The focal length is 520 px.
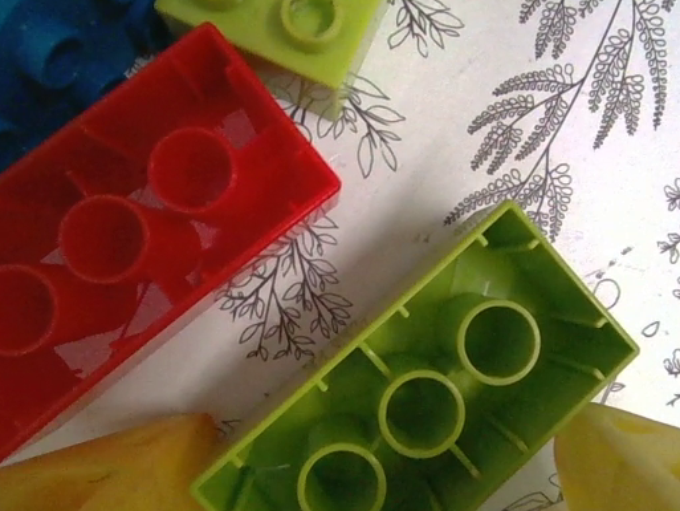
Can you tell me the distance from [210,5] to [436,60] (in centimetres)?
4.4

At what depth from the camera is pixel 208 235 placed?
90mm

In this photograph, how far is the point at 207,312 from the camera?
0.098 meters

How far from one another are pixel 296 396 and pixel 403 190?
0.044m

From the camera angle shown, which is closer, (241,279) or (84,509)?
(84,509)

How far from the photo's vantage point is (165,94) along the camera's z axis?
0.082 metres

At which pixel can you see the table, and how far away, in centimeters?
(662,124), 10.1 centimeters

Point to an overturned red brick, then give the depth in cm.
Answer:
[118,243], 8.1 cm

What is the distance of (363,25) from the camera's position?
81mm

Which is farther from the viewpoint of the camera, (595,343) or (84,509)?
(595,343)

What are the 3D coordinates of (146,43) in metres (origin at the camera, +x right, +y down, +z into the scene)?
(-0.034, -0.037, 0.092)

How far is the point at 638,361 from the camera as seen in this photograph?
3.92 inches

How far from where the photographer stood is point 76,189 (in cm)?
8.5

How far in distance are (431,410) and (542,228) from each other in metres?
0.042

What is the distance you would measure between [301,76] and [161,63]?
2.1 cm

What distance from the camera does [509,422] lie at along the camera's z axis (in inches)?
3.47

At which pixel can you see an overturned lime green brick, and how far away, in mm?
[423,409], 93 mm

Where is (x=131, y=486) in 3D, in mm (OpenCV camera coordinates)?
(-27, 30, 69)

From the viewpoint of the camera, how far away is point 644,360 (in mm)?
100

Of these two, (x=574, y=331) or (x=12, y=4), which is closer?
(x=12, y=4)
